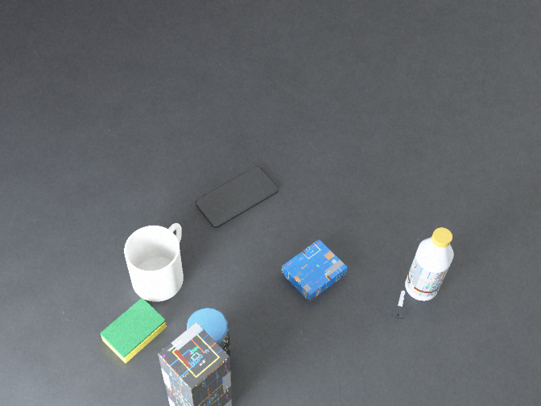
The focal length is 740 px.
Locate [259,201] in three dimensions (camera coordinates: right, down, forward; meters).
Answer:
(-0.021, -0.002, 1.416)

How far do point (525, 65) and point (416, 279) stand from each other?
649 millimetres

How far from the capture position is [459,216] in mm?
1419

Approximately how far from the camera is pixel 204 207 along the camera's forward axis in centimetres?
140.3

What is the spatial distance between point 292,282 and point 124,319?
0.300m

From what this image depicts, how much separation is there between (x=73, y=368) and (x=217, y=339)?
0.889 ft

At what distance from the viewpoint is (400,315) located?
4.248 feet

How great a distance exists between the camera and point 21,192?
4.653ft

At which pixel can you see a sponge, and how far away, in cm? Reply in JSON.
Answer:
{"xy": [134, 329], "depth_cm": 123.5}

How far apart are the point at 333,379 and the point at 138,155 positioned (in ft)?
1.928

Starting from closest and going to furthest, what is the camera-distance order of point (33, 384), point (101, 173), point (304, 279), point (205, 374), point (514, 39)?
point (205, 374) < point (33, 384) < point (304, 279) < point (101, 173) < point (514, 39)

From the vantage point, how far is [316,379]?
1228mm

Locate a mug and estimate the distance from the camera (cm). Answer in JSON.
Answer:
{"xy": [154, 256], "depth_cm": 134.2}

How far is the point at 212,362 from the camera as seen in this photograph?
3.320 feet

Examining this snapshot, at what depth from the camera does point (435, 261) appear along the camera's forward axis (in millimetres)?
1214

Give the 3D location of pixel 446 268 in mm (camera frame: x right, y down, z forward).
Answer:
(288, 108, 1233)

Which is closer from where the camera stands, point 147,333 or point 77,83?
point 147,333

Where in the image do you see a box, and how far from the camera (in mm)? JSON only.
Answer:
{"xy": [314, 270], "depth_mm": 1314}

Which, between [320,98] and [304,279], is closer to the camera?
[304,279]

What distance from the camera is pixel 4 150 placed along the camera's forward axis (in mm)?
1475

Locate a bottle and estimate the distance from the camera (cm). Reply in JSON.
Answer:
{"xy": [430, 265], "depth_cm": 122.0}
